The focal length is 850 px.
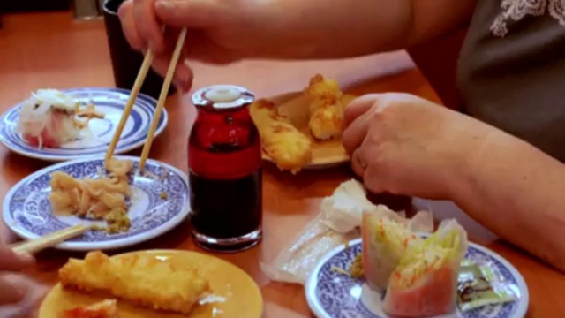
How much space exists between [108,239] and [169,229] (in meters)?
0.06

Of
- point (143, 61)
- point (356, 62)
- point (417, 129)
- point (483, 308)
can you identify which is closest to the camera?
point (483, 308)

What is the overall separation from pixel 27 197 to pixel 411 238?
44 centimetres

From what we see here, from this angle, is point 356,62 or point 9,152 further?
point 356,62

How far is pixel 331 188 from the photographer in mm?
1030

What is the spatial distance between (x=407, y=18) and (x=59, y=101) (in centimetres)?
58

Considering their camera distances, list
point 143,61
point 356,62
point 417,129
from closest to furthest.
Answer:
point 417,129
point 143,61
point 356,62

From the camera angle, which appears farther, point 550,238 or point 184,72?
point 184,72

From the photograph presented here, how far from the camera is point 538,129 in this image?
3.62ft

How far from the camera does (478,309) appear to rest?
775 millimetres

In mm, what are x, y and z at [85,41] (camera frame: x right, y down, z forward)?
(-352, -210, 1522)

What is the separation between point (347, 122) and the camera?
3.53 ft

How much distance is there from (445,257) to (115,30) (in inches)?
26.5

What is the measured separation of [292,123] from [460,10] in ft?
1.35

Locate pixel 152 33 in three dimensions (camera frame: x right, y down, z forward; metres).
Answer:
(-0.17, -0.16, 1.09)

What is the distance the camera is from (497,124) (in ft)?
3.86

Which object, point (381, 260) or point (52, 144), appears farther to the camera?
point (52, 144)

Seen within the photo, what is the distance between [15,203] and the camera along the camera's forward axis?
3.11 feet

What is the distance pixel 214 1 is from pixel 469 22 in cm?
50

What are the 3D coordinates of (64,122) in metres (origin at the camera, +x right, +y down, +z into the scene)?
(-0.29, -0.05, 1.12)

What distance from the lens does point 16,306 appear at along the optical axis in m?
0.79

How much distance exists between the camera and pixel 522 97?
116 cm

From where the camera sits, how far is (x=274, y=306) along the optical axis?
2.65ft
